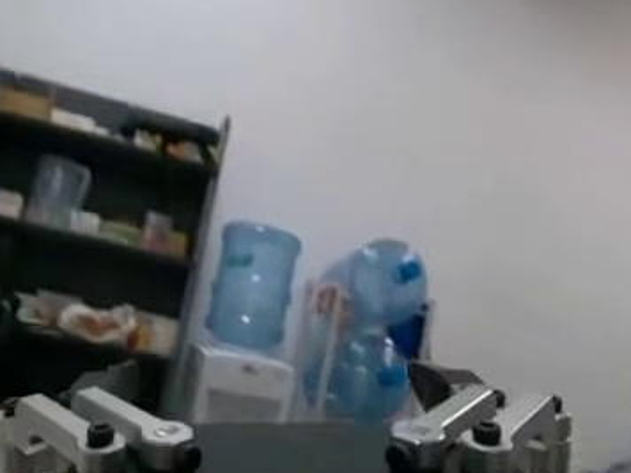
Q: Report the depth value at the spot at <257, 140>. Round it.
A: Maybe 2.2m.
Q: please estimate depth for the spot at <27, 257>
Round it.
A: I'd estimate 1.8m.
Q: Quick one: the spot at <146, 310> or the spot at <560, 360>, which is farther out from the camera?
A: The spot at <560, 360> is the more distant one.
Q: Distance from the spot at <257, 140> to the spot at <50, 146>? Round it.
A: About 0.7m apart.
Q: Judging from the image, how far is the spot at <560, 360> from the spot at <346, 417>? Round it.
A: Around 1.2m, point to point.
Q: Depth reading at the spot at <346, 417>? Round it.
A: Roughly 1.9m.
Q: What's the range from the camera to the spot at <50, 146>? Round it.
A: The spot at <50, 146> sits about 1.9m away.
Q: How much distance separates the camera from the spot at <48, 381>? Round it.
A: The depth is 1.8m.
